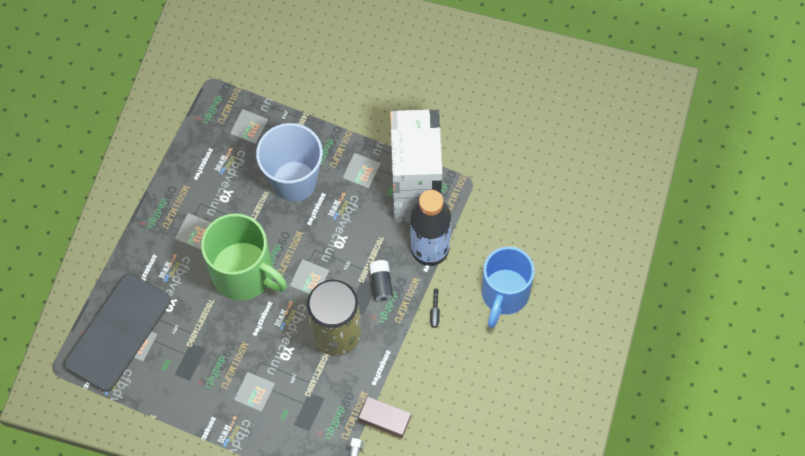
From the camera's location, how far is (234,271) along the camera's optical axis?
7.090 feet

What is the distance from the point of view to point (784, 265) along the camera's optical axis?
9.647 feet

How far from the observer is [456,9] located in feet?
7.610

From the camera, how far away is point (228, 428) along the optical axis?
2080 millimetres

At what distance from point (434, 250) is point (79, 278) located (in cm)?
49.1

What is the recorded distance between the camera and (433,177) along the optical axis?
2.053m

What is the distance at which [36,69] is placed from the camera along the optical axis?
3.111 m

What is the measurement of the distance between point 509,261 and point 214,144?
17.99 inches

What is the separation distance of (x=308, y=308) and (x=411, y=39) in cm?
49.2

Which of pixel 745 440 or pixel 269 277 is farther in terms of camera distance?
pixel 745 440

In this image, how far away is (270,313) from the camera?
2142 millimetres

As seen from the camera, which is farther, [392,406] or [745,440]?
[745,440]

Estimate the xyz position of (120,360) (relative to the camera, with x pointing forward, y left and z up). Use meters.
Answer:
(2.109, 0.378, -0.177)

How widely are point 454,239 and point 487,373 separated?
19.8 centimetres

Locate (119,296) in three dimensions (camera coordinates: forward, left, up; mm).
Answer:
(2144, 386, -94)

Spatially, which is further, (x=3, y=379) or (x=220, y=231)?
(x=3, y=379)

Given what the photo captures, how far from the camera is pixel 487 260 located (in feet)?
6.826
